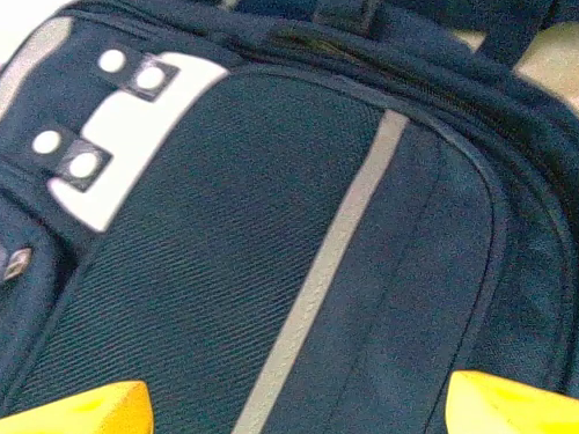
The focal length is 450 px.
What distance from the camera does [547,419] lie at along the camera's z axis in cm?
6.9

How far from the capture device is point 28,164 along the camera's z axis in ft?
0.846

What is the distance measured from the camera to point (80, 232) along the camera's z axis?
22.7 cm

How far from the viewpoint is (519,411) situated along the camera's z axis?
71 millimetres

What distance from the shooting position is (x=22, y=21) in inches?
16.68

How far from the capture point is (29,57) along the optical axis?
29.9 cm

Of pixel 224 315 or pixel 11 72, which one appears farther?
pixel 11 72

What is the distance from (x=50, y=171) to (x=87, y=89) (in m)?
0.053

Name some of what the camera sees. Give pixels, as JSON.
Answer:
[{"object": "backpack", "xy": [262, 232]}]

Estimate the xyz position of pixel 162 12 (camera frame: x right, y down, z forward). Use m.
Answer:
(-0.077, -0.125, 0.274)

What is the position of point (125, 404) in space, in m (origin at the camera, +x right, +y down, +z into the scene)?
(-0.030, 0.034, 0.081)

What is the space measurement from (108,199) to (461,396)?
0.624ft

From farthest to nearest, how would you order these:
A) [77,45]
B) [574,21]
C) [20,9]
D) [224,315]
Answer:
[20,9]
[77,45]
[574,21]
[224,315]

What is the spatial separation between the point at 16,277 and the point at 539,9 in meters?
0.313

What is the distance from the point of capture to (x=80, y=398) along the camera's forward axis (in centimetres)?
8.3

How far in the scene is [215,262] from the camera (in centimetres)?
19.1
